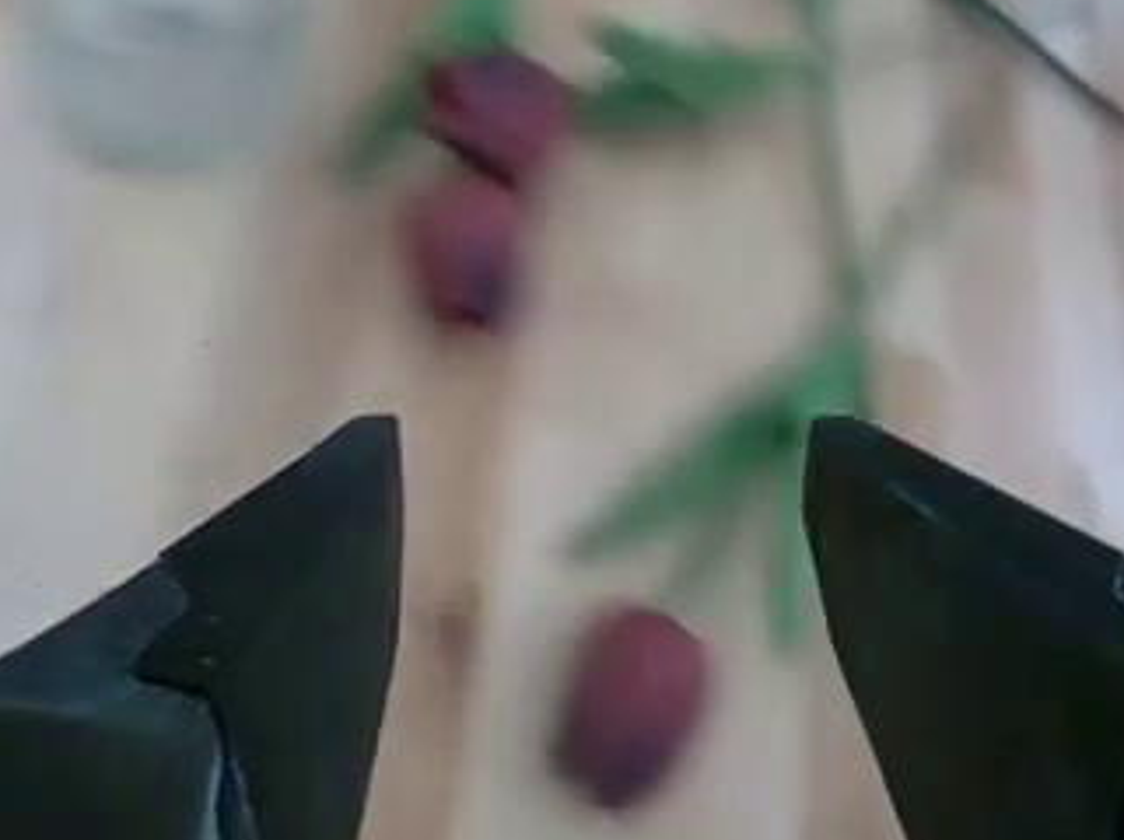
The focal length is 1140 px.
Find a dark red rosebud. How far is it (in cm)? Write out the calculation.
Location: (632, 694)
Edge pixels: (585, 795), (672, 619)
Span in the image = √((672 - 585)² + (795 - 619)²) = 196 px
Actual span ≈ 4.5 cm
Depth = focal length × actual span / span in the image = 1140 × 4.5 / 196 = 26.2 cm
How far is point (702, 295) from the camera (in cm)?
35.4
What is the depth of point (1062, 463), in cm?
36.6
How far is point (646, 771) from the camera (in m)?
0.261
